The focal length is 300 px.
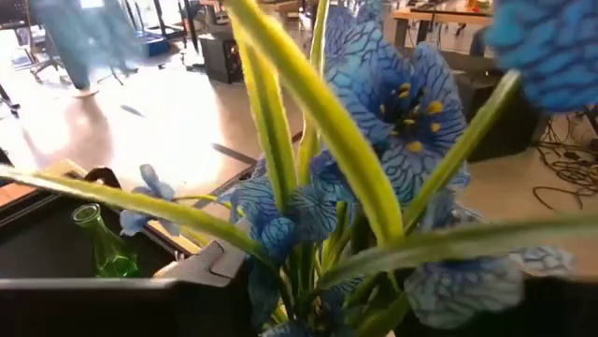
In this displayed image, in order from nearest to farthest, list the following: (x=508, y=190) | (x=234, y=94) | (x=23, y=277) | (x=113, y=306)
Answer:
(x=113, y=306) < (x=23, y=277) < (x=508, y=190) < (x=234, y=94)

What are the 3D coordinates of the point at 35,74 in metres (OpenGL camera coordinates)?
(-3.239, 1.128, -3.730)

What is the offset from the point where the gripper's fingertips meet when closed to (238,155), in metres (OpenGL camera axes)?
(-0.443, 0.091, -2.149)

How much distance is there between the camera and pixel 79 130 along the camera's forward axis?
2.698m

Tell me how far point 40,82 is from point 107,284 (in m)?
4.925

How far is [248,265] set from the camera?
6.9 cm

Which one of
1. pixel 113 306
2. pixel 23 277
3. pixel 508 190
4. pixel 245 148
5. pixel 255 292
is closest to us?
pixel 113 306

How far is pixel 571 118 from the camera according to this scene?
8.270ft

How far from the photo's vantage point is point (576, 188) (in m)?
1.861

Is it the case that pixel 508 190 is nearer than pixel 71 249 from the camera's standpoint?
No

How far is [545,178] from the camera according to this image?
1961mm

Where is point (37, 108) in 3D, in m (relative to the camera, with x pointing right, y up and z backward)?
(-2.694, 0.596, -3.124)

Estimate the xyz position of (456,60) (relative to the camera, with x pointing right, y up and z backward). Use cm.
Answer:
(114.7, 75.6, -217.1)

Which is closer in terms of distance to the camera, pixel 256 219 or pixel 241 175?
pixel 256 219

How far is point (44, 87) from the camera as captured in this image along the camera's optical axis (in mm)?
3589

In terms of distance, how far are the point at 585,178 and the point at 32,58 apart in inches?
214.76

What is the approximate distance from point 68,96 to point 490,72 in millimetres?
4050

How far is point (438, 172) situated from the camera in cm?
8.0

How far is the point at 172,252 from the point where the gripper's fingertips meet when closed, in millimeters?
469

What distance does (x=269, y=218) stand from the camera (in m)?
0.086

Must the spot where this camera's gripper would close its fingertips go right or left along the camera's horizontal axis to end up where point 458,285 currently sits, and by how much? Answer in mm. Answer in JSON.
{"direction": "right", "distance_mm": 20}

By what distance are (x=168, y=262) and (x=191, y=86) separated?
3306 millimetres

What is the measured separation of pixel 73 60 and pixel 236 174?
8.497ft

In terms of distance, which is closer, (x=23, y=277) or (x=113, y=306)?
(x=113, y=306)

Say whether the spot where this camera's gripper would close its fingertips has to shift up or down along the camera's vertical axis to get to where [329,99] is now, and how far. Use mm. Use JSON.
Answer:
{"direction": "up", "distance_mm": 32}

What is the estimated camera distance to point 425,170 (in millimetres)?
81

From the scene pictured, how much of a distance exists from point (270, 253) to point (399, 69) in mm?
62
